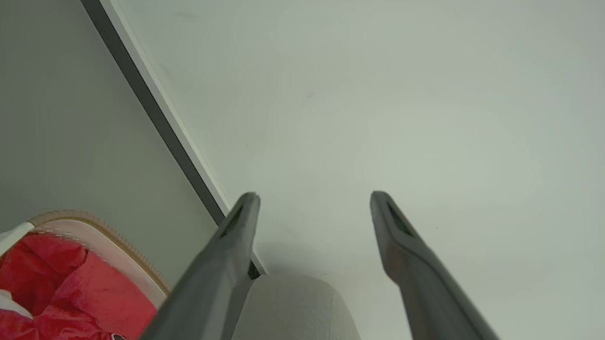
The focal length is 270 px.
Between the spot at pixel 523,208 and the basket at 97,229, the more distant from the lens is the spot at pixel 523,208.
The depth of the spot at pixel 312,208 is 28.3in.
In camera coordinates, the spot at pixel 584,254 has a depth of 26.0in.
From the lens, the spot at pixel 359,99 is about 21.7in away.
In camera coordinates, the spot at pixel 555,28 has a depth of 17.1in.
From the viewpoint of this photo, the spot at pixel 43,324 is 11.5in away.
